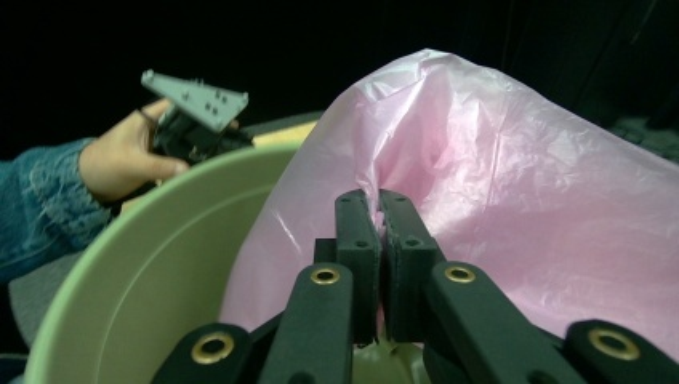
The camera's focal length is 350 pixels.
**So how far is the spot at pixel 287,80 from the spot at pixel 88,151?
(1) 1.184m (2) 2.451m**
1

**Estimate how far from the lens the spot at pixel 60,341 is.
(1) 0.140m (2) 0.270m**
1

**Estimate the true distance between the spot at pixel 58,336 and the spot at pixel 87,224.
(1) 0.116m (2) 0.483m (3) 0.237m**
3

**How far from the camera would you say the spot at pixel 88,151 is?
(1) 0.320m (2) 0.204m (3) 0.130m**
1

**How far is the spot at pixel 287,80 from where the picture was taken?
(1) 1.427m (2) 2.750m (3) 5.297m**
1

